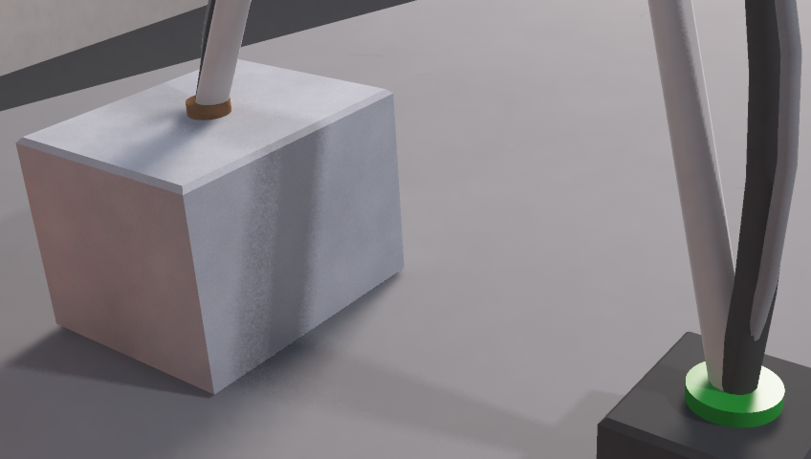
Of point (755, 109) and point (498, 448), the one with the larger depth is point (498, 448).
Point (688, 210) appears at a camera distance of 31.8 cm.
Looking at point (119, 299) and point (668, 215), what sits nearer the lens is point (119, 299).
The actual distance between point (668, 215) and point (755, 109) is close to 20.7 cm.
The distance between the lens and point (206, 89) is 40.7 cm.
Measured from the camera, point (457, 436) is 36.3 cm away.
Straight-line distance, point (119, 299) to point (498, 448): 14.8 cm.
